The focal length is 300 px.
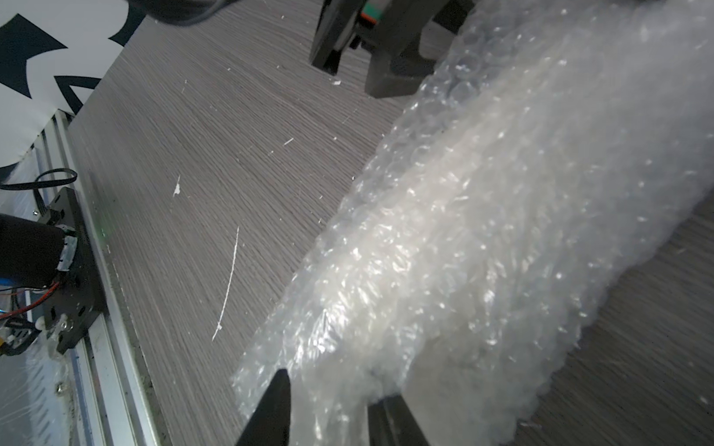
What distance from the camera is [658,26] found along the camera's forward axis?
9.3cm

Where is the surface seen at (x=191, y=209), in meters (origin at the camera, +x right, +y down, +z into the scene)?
(-0.151, -0.012, 0.258)

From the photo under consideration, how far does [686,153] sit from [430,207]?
0.253 feet

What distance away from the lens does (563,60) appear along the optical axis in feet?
0.328

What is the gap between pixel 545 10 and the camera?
0.345 ft

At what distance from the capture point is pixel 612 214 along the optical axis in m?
0.101

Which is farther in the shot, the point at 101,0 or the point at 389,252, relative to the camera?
the point at 101,0

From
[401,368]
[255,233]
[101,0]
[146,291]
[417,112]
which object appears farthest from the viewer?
[101,0]

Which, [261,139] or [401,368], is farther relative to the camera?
[261,139]

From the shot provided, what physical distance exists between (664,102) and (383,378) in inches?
4.55

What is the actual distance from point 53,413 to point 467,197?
38.1 cm

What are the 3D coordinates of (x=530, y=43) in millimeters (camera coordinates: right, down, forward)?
(59, -58, 104)

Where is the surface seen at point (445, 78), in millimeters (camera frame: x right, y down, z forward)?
(35, -54, 119)

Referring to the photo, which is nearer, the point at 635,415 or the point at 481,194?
the point at 481,194

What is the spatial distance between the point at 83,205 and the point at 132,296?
17.6 centimetres

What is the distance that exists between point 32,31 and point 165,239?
449 millimetres

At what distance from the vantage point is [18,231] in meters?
0.261

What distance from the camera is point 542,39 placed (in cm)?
10.3

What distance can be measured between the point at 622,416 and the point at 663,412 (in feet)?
0.040

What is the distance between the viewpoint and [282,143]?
234 millimetres

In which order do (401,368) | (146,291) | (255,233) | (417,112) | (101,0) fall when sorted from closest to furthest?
(401,368) < (417,112) < (255,233) < (146,291) < (101,0)

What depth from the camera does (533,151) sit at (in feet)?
0.320

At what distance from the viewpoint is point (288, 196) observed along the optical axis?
8.52 inches
